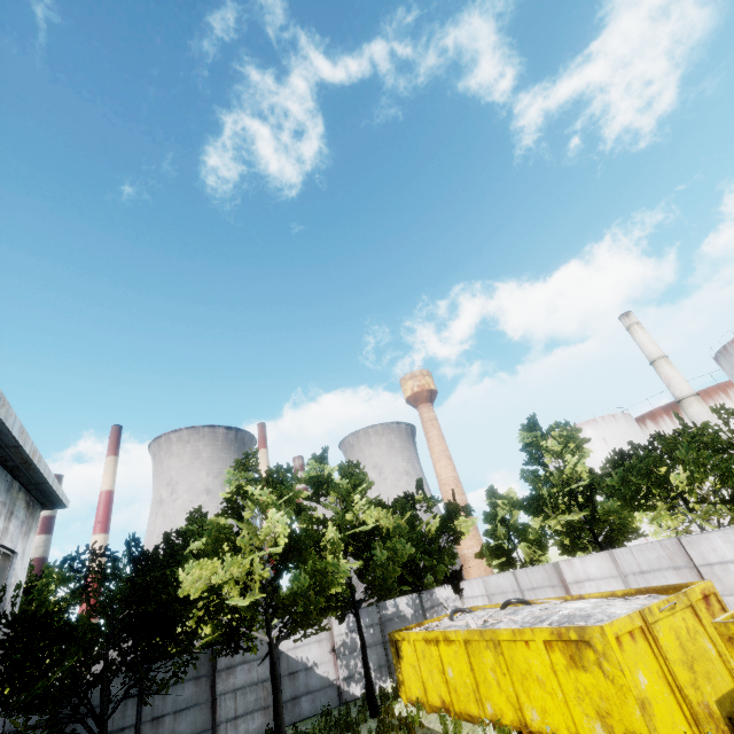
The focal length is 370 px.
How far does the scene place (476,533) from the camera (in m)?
64.8

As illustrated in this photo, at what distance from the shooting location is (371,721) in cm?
1486

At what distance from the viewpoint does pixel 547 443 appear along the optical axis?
75.4ft

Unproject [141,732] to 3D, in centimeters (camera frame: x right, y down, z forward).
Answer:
(-927, 1503, 1510)

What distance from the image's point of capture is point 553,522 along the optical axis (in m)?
18.8

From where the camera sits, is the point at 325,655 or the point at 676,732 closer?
the point at 676,732

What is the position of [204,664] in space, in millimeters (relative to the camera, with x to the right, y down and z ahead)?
(-7469, 13697, 16891)

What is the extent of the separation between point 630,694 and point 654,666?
1.10 m

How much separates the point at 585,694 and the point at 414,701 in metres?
9.24

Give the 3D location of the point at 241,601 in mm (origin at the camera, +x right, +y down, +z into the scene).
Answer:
(-3999, 7469, 11688)

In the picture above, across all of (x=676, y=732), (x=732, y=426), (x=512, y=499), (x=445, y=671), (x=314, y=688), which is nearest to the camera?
(x=676, y=732)

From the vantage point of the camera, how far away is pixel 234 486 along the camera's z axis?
15.5 metres

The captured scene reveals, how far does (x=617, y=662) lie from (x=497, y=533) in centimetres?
1874

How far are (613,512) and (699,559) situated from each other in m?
6.23

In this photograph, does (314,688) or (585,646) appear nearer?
(585,646)

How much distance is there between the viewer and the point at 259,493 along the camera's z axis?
14648 millimetres

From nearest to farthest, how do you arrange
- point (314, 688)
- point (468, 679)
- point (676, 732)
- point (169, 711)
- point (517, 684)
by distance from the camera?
point (676, 732) → point (517, 684) → point (468, 679) → point (169, 711) → point (314, 688)

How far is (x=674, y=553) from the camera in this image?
13367 mm

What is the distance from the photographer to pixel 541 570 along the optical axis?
1808cm

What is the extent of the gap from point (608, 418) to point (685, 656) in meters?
46.0

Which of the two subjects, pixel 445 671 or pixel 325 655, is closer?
pixel 445 671

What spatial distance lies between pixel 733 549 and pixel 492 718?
9353mm

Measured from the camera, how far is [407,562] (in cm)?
2280
